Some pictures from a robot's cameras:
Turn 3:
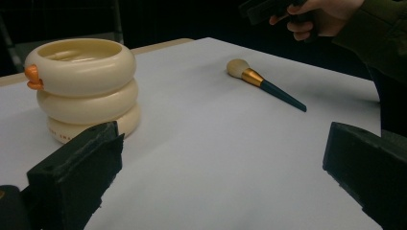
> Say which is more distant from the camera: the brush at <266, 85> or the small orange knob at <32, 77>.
brush
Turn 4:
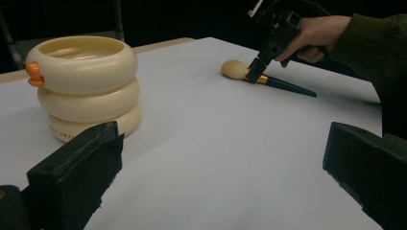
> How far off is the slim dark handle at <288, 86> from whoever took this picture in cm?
41.2
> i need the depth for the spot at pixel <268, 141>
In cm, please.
27.9
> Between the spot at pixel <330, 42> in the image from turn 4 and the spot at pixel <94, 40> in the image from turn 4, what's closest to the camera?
spot at pixel <94, 40> in the image from turn 4
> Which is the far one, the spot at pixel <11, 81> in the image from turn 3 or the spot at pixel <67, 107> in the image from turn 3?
spot at pixel <11, 81> in the image from turn 3
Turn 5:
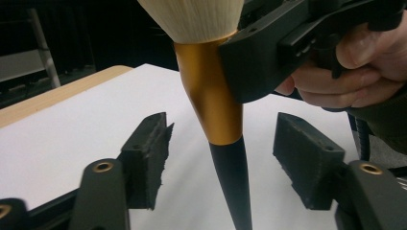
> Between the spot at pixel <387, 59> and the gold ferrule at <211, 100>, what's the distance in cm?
11.6
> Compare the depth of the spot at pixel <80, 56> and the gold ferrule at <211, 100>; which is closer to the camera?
gold ferrule at <211, 100>
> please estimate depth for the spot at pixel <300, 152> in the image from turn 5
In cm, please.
9.2
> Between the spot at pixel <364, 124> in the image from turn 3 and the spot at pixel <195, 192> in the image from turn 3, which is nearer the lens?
spot at pixel <195, 192> in the image from turn 3
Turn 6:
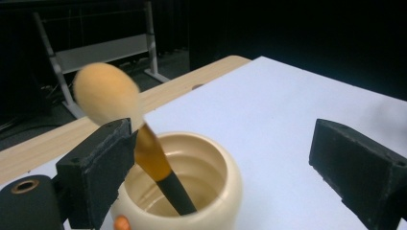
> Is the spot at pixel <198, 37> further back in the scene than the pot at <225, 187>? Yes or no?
yes
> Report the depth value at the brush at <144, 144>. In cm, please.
14.8
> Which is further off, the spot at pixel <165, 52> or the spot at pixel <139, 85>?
spot at pixel <165, 52>
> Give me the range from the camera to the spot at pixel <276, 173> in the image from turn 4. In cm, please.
23.4
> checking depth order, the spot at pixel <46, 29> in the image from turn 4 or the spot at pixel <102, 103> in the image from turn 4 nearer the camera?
spot at pixel <102, 103> in the image from turn 4
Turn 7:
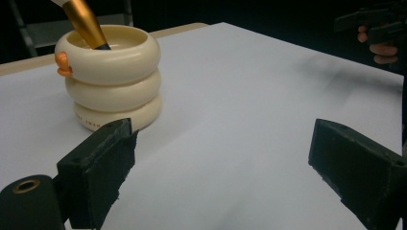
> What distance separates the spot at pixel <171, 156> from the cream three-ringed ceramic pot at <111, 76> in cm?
10.2
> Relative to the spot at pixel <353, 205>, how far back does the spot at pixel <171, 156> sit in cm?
15.5
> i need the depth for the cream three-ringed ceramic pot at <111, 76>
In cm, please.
19.4
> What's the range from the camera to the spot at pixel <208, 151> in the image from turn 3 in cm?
25.2
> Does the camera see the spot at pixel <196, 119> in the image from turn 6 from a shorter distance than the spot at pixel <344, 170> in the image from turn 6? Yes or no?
no
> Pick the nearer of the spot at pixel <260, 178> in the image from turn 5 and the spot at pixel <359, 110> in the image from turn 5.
spot at pixel <359, 110> in the image from turn 5
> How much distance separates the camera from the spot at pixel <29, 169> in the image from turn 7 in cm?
19.7
